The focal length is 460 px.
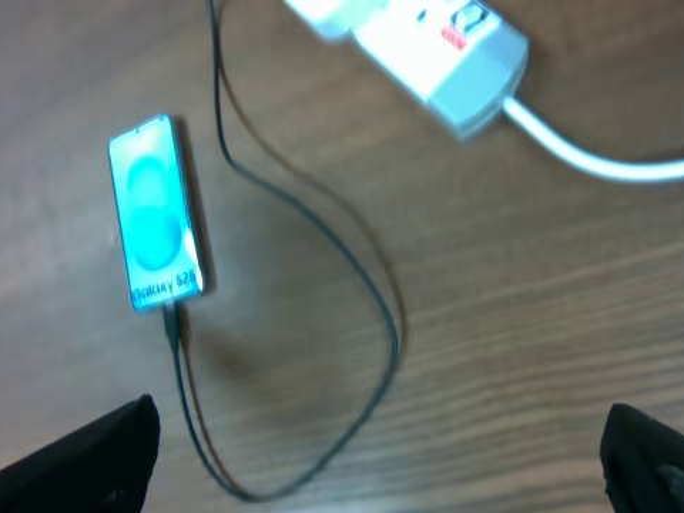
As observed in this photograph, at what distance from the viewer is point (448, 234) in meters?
0.29

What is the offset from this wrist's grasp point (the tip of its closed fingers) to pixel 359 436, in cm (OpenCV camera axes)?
(0.4, 8.3, 20.6)

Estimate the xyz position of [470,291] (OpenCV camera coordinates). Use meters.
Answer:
(0.080, 0.022, 0.281)

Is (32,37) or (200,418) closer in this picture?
(200,418)

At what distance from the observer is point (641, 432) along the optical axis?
0.08 meters

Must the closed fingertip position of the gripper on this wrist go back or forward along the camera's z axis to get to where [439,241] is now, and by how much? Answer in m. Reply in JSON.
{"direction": "forward", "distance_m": 0.196}

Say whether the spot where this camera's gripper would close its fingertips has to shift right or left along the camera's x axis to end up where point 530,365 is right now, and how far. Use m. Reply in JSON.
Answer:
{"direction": "right", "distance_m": 0.103}

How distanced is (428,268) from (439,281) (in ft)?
0.04

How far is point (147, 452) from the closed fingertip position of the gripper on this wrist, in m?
0.05

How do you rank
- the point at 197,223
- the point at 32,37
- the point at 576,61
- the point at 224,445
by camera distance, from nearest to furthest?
the point at 576,61
the point at 224,445
the point at 197,223
the point at 32,37

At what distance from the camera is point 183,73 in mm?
386

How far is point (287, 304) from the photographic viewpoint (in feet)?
1.08

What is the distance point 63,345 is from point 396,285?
0.976 ft

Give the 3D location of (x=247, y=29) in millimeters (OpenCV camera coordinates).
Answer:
(-73, -177, 365)

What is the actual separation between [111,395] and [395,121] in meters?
0.31

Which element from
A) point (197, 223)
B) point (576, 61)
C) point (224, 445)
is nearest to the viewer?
point (576, 61)

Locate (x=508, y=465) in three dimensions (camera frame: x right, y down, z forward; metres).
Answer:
(0.098, 0.123, 0.263)

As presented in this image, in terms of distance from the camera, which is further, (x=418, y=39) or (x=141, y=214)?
(x=141, y=214)

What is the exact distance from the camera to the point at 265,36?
0.36 m

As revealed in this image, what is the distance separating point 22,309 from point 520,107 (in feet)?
1.46

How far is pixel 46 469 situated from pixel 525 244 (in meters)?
0.26

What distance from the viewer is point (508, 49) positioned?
0.857 feet

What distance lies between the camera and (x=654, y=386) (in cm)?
23.7

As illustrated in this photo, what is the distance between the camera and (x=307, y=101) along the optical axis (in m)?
0.34

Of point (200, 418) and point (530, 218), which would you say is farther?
point (200, 418)

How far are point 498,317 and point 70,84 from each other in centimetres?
42.3

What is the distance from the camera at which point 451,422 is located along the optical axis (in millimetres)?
278
